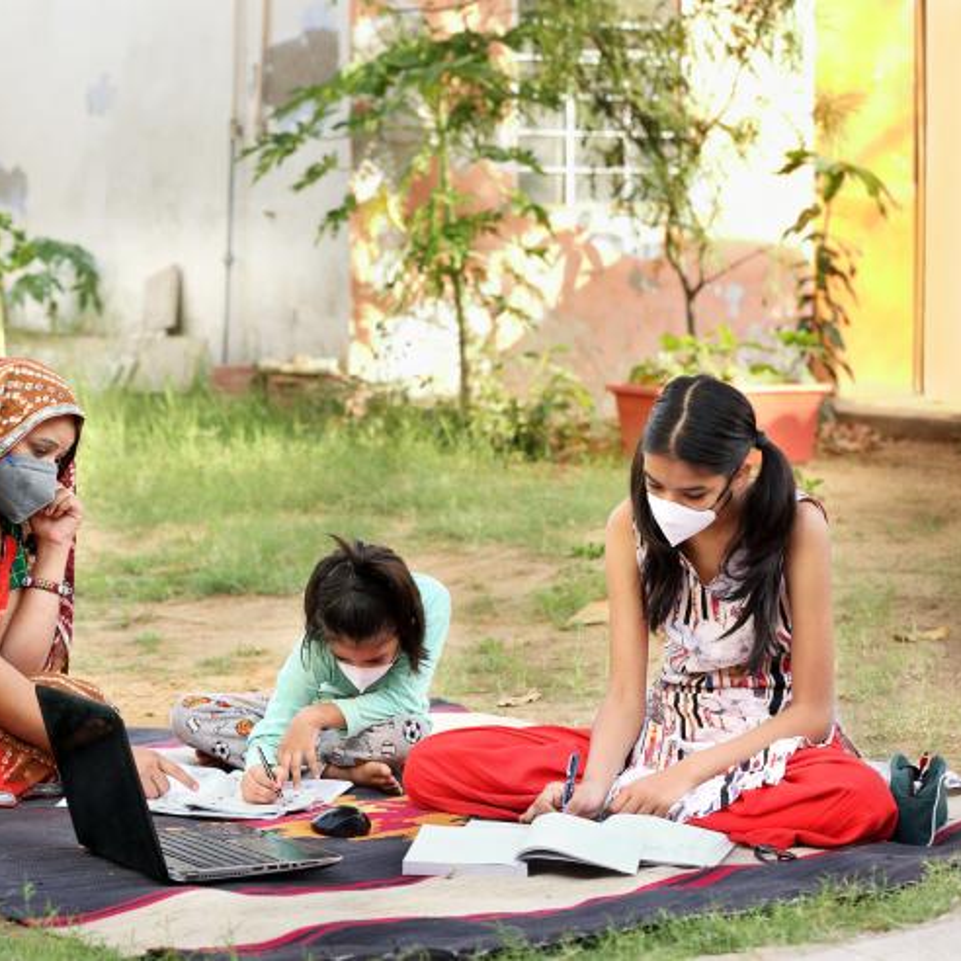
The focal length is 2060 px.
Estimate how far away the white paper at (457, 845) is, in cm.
380.9
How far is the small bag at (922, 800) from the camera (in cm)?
392.4
